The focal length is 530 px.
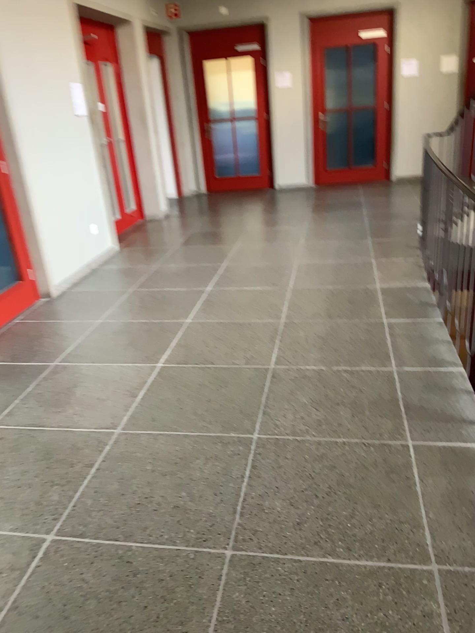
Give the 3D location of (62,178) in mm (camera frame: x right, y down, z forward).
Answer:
(-1596, -1235, 4781)

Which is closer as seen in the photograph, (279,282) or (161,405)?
(161,405)

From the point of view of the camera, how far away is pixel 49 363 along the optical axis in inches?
132

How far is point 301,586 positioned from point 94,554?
75 cm

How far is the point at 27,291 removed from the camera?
14.4 feet

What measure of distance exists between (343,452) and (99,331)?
211cm

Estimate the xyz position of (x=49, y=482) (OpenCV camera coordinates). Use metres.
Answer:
(-0.82, 0.72, 2.29)

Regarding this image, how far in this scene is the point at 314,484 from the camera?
214 cm

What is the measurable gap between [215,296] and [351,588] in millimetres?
2780

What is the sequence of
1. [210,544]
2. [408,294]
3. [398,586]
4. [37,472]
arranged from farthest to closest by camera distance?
[408,294] → [37,472] → [210,544] → [398,586]

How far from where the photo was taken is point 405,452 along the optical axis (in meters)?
2.28

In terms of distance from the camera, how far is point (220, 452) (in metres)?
2.39

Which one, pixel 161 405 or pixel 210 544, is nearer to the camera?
pixel 210 544

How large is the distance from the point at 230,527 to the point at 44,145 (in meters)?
3.77

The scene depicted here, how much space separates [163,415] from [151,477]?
0.47 meters

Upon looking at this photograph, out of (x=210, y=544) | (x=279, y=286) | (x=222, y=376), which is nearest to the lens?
(x=210, y=544)

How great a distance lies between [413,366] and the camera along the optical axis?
9.68ft

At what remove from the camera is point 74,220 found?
196 inches

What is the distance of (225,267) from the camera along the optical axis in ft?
16.1

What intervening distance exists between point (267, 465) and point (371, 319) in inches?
64.6

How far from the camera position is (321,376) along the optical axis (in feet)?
9.61

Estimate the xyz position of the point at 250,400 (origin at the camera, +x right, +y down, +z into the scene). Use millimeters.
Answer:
(60, 450, 2766)

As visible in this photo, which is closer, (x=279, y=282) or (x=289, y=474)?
(x=289, y=474)
